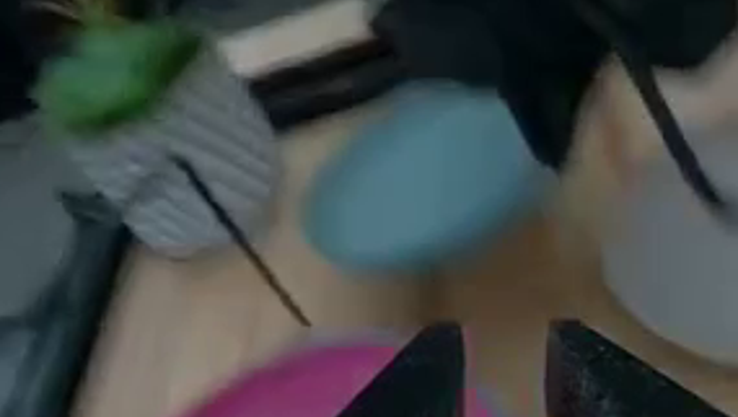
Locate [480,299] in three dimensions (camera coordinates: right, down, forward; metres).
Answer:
(0.069, 0.056, 0.512)

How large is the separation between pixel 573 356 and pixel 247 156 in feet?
1.845

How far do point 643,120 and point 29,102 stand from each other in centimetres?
302.5

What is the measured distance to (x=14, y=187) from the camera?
2885mm

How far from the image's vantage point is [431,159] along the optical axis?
547 mm

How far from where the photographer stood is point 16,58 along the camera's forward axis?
10.067 ft

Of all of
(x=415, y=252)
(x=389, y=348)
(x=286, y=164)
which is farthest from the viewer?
(x=286, y=164)

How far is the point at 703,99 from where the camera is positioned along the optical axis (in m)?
0.558

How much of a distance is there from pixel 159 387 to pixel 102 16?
265 mm

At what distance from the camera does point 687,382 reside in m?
0.417

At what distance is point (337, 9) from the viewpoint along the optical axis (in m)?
0.836

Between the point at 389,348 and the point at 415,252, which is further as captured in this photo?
the point at 415,252

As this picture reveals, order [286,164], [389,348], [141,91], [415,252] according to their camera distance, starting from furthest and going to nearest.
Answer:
[286,164]
[141,91]
[415,252]
[389,348]

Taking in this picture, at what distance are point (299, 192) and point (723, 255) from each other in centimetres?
33.0

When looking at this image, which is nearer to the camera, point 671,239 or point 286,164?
point 671,239

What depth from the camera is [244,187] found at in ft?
2.097

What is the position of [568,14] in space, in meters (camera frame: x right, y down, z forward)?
(0.085, -0.082, 0.350)

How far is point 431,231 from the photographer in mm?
483

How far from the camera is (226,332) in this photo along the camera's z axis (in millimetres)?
583

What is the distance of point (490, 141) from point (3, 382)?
1.981 meters

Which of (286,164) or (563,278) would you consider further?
(286,164)

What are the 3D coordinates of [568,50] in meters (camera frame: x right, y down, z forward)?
(0.089, -0.070, 0.367)

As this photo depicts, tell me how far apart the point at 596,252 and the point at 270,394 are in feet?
0.728
